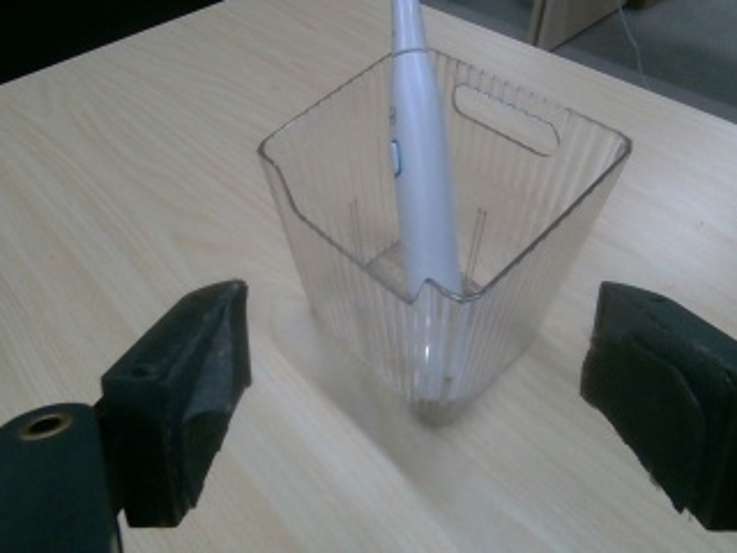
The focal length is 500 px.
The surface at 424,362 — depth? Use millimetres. 192 mm
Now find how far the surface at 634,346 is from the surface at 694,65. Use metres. 1.965 m
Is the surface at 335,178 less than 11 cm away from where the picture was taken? no
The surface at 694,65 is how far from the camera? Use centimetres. 161.1 cm
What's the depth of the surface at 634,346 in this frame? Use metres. 0.084 m
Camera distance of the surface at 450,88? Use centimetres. 22.1 cm
